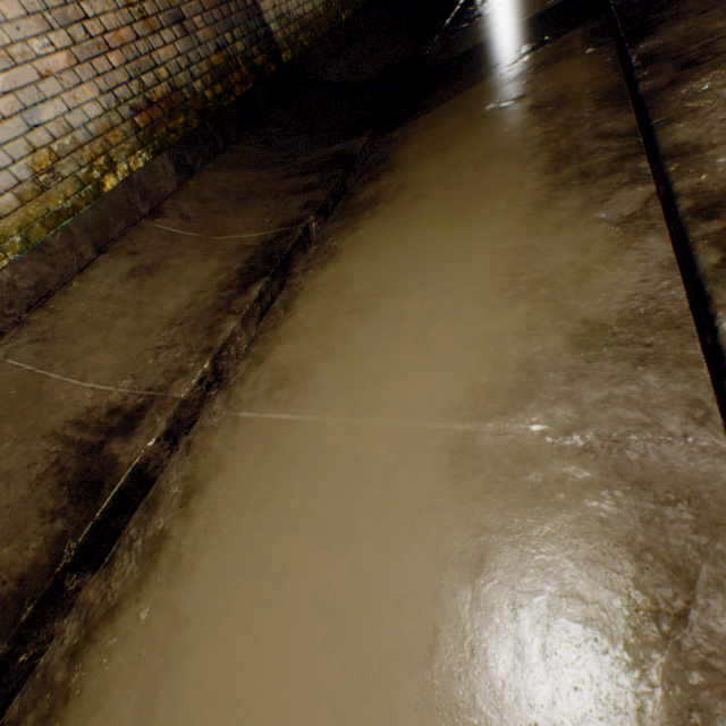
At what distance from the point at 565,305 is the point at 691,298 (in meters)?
0.29

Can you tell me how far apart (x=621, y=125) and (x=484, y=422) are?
1.65 m

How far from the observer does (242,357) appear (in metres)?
1.73

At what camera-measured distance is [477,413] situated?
1.00 m

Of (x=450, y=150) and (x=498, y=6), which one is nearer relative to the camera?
(x=450, y=150)

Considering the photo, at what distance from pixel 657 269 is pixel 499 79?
261 cm

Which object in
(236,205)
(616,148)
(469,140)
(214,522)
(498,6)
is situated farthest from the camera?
(498,6)

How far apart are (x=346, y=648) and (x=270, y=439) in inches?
26.7

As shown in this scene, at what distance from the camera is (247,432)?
53.4 inches

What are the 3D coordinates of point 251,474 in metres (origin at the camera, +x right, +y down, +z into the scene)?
(-0.37, 0.37, 1.21)

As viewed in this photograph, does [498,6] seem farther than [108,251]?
Yes

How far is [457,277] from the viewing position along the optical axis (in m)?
1.43

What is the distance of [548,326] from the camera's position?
3.58 ft

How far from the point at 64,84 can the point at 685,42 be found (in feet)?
11.6

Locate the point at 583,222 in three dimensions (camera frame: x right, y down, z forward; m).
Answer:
(0.81, -0.51, 1.33)

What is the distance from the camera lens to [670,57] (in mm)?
1590

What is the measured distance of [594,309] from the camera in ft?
3.48

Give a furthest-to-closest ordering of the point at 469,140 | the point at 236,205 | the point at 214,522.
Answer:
1. the point at 236,205
2. the point at 469,140
3. the point at 214,522

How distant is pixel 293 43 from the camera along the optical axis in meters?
4.42

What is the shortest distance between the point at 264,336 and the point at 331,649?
1.31 meters

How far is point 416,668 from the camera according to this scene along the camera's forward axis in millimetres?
697

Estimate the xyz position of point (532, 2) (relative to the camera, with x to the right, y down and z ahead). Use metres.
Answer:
(1.93, -4.09, 4.12)
